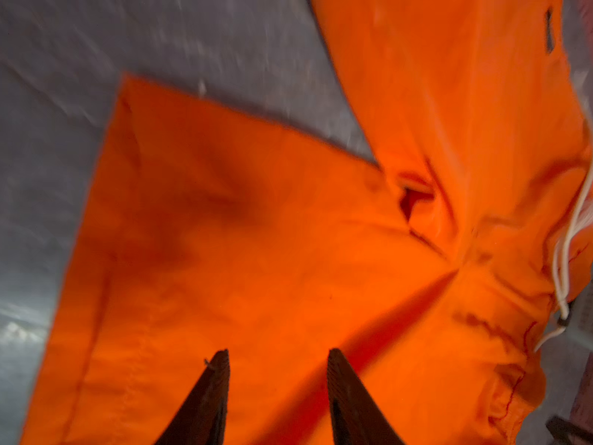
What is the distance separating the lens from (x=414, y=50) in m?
0.17

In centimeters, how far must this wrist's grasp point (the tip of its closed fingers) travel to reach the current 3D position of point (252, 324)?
5.6

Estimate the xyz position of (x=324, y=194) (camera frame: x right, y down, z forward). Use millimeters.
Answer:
(16, -16, 153)

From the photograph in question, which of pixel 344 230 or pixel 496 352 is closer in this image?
pixel 344 230

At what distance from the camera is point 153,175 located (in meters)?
0.11

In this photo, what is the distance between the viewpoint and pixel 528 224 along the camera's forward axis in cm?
30.7

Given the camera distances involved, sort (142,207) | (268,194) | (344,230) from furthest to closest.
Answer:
(344,230) > (268,194) > (142,207)

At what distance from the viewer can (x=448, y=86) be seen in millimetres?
182

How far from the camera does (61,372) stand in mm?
102

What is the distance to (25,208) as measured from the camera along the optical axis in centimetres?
9.0

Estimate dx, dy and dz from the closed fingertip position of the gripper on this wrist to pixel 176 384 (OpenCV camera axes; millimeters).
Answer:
(-56, 30, 35)

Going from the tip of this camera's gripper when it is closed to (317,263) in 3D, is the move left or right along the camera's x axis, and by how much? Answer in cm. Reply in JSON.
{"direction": "right", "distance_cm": 2.1}

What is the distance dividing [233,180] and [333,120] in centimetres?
7.7

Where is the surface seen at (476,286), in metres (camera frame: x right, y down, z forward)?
(0.171, 0.058, 0.254)

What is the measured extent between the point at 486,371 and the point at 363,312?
221 millimetres

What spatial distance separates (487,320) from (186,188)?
0.33m

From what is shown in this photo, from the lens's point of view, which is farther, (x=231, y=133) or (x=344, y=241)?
(x=344, y=241)

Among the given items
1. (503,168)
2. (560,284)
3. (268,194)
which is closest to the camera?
(268,194)

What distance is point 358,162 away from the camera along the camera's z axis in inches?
6.40

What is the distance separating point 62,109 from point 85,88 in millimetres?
12

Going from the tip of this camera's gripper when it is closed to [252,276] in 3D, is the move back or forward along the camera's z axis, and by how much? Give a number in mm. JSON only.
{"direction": "forward", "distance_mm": 48}

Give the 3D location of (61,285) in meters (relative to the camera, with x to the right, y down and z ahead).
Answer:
(-0.100, 0.025, 0.099)

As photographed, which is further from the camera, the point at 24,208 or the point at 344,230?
the point at 344,230

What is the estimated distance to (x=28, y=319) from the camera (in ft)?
0.31

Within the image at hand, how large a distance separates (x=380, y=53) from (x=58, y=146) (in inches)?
6.51

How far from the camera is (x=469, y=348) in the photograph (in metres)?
0.26

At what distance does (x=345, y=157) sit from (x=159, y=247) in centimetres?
11.5
